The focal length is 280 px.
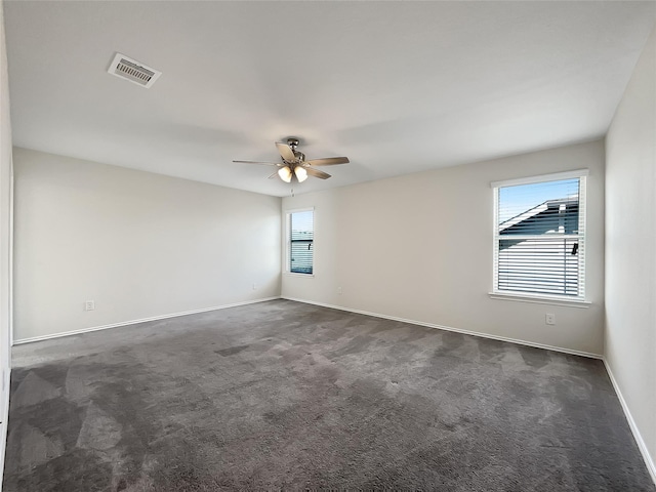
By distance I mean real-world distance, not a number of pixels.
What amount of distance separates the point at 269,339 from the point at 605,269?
13.3 feet

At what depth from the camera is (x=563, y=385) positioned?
253 centimetres

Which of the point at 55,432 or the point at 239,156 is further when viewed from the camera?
the point at 239,156

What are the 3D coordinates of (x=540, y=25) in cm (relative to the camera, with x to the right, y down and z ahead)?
(121, -126, 160)

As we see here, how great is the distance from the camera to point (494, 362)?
3057 mm

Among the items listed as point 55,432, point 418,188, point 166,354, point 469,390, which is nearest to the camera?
point 55,432

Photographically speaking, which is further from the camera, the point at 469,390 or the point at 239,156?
the point at 239,156

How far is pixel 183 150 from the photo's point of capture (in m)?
3.63

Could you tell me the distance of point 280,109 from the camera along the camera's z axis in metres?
2.54

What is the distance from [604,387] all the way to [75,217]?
6479 millimetres

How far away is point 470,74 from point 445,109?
50cm

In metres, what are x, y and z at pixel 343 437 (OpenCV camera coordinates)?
(0.10, 1.26, 1.85)

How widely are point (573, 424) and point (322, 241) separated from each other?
4.66 m

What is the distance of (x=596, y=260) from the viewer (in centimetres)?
320

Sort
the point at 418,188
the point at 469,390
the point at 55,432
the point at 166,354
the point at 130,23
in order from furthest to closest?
1. the point at 418,188
2. the point at 166,354
3. the point at 469,390
4. the point at 55,432
5. the point at 130,23

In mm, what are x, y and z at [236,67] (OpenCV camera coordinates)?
(-642, -1252, 1968)

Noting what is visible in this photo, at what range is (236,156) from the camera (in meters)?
3.85

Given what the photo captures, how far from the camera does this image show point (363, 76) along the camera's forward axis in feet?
6.79

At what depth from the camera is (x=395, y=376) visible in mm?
2715

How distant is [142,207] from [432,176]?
15.6 feet

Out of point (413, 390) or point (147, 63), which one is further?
point (413, 390)

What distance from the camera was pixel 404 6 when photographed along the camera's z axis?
148cm

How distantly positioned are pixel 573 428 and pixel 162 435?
9.17 feet
